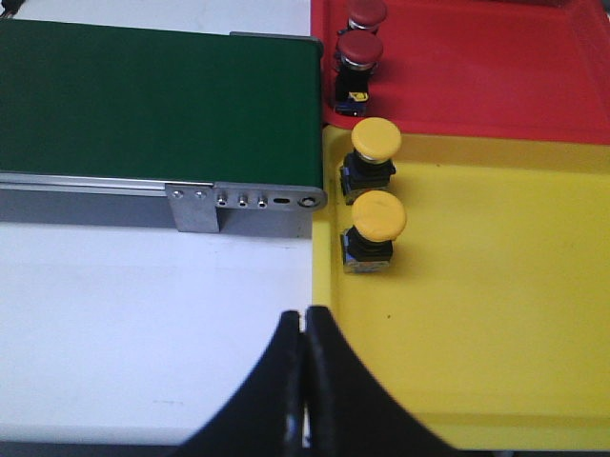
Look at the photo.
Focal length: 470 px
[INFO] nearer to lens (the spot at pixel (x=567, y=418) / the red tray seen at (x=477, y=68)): The spot at pixel (x=567, y=418)
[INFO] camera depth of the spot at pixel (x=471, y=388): 335 mm
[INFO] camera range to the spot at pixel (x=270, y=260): 379 mm
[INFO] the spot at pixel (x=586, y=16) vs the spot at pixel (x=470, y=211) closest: The spot at pixel (x=470, y=211)
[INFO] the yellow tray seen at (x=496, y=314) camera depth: 365 mm
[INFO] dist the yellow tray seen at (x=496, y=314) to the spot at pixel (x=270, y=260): 181 mm
